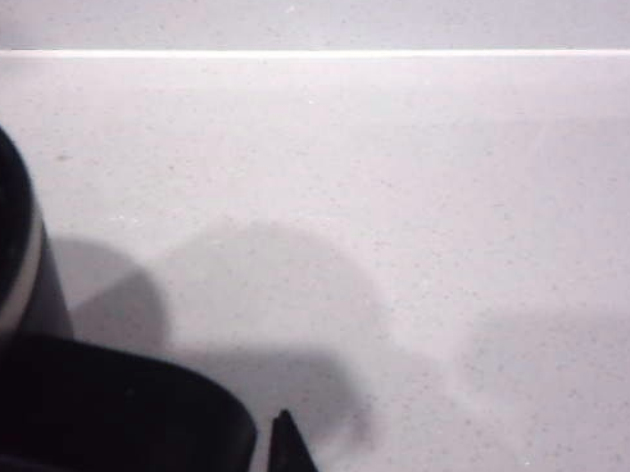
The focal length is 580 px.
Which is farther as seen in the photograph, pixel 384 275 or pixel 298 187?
pixel 298 187

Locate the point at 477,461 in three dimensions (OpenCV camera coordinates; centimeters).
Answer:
(4.8, 6.7, 18.0)

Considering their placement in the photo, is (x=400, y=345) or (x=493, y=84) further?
(x=493, y=84)

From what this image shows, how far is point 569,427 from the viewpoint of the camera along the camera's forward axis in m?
0.191

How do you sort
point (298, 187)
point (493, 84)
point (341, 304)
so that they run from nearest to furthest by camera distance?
point (341, 304)
point (298, 187)
point (493, 84)

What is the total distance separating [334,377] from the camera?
0.631 ft

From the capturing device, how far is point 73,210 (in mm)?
227

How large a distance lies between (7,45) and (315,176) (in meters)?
0.175

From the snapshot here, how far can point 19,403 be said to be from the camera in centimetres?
7.3

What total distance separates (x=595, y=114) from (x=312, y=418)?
23.9cm

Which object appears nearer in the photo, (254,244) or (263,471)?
(263,471)

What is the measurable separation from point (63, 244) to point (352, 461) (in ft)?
0.421

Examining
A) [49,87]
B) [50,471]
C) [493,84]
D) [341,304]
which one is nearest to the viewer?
[50,471]

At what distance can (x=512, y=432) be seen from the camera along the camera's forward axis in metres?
0.188

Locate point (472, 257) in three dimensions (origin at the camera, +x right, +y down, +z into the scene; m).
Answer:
(0.063, 0.008, 0.236)

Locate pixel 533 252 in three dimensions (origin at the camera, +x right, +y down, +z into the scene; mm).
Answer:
(89, 6, 243)

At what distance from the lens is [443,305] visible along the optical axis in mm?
218

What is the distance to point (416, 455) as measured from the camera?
179 millimetres

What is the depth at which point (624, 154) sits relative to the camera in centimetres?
29.7

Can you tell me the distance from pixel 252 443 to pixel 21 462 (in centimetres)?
3.2

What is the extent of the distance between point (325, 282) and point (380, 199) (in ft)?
0.177

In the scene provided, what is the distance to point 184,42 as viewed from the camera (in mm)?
307

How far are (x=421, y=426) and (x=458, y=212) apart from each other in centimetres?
10.1
